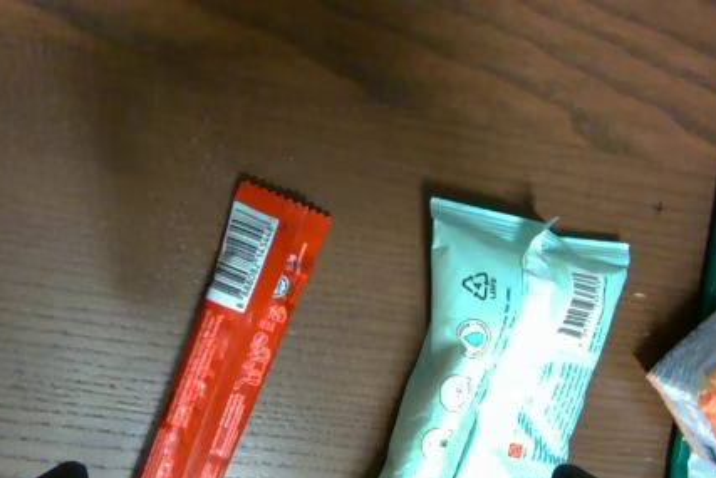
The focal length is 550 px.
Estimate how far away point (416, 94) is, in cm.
18.7
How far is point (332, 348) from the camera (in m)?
0.20
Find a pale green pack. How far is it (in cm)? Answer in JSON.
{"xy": [527, 284], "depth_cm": 18.2}
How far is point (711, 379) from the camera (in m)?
0.20
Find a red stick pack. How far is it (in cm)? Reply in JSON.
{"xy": [272, 240], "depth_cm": 17.9}
